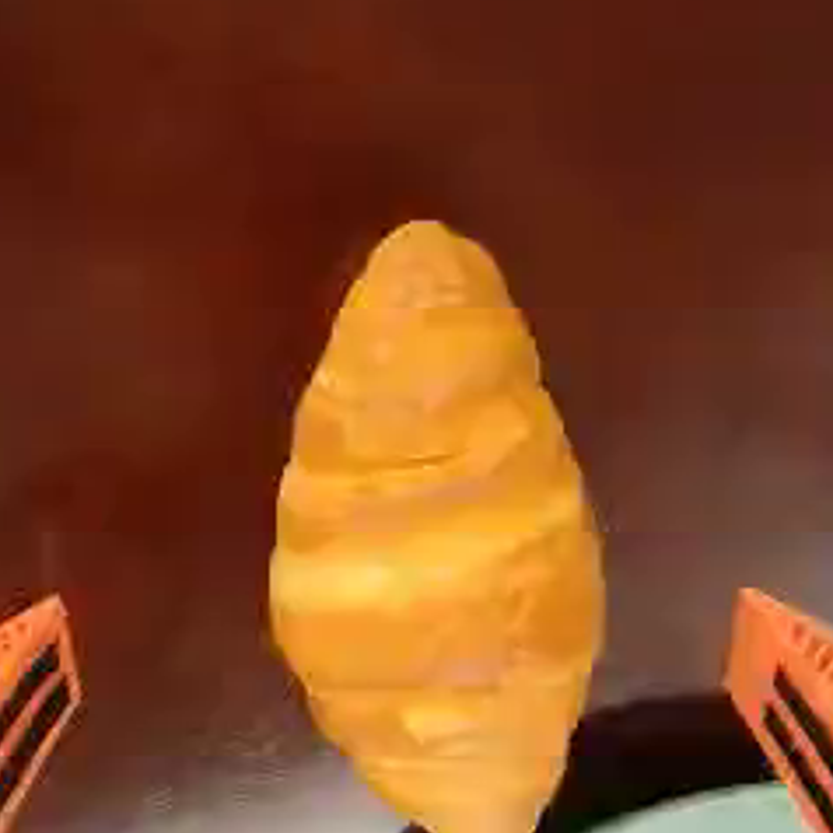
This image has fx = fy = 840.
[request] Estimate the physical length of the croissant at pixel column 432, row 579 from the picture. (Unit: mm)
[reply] Maybe 120 millimetres.
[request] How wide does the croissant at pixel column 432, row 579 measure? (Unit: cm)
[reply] Around 6.2 centimetres across.
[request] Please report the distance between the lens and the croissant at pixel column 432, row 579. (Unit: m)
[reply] Approximately 0.153 metres.
